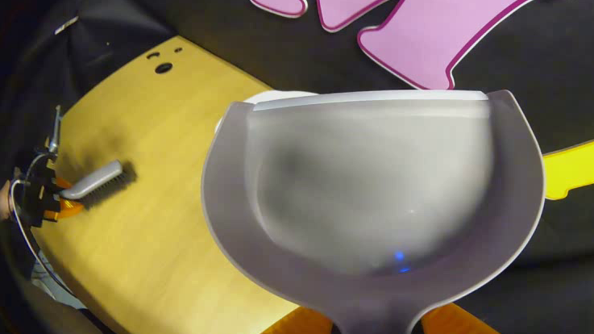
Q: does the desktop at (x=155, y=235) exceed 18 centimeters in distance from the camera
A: Yes
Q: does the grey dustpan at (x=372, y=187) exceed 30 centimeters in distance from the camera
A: No
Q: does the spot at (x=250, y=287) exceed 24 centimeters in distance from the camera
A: Yes
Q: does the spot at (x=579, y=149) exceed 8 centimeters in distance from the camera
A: Yes
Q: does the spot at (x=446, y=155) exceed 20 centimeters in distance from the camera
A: No
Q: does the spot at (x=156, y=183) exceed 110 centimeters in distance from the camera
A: No
